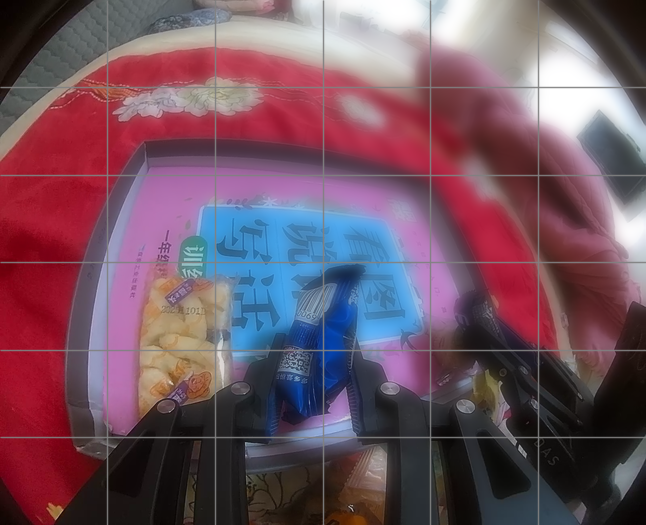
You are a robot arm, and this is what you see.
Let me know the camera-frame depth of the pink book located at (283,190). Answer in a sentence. The picture puts the pink book located at (283,190) at a depth of 20.6 cm.
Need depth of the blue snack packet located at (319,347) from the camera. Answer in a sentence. The scene depth at the blue snack packet located at (319,347) is 9.0 cm.
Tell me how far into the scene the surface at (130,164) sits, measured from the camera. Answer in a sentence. The camera's distance to the surface at (130,164) comes out to 13.6 cm.
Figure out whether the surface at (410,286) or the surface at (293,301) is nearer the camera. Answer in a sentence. Weighing the surface at (293,301) against the surface at (410,286) for camera distance, the nearer is the surface at (293,301).
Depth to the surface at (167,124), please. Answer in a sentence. The surface at (167,124) has a depth from the camera of 20.3 cm.
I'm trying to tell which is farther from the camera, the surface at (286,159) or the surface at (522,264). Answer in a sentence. Measured from the camera, the farther of the surface at (286,159) and the surface at (522,264) is the surface at (522,264).
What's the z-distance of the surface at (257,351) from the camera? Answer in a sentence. The surface at (257,351) appears at a camera distance of 13.7 cm.
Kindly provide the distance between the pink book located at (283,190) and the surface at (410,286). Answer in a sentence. The real-world distance between the pink book located at (283,190) and the surface at (410,286) is approximately 13.7 cm.
